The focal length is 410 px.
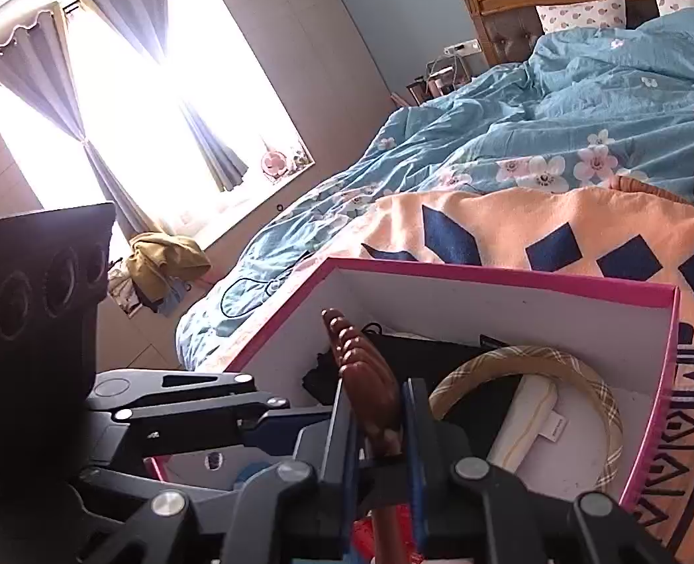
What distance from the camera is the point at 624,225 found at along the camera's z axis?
33.9 cm

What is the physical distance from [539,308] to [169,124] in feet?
8.091

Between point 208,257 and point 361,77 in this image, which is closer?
point 208,257

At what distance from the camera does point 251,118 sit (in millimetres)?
2377

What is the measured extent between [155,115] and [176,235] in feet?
2.441

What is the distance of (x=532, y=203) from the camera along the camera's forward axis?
46.2cm

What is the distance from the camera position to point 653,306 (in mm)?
164

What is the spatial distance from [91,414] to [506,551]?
15.0 centimetres

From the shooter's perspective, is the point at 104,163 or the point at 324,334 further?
the point at 104,163

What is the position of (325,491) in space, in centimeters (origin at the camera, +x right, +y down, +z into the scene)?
(-0.5, 4.2, 7.5)

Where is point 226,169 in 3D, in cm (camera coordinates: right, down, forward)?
(-75.5, -69.7, 239.3)

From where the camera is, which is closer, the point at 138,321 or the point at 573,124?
the point at 573,124

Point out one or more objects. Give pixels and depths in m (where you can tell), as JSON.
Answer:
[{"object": "plaid headband", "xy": [589, 384], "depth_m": 0.216}, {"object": "massager", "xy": [370, 397], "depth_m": 0.109}, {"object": "box", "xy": [496, 275], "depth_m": 0.241}, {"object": "curtained window", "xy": [132, 106]}]

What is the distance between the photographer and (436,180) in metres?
0.801

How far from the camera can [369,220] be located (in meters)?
0.667

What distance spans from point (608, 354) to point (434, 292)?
13.5 cm

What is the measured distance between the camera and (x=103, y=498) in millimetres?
93

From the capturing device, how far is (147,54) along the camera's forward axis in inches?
77.51
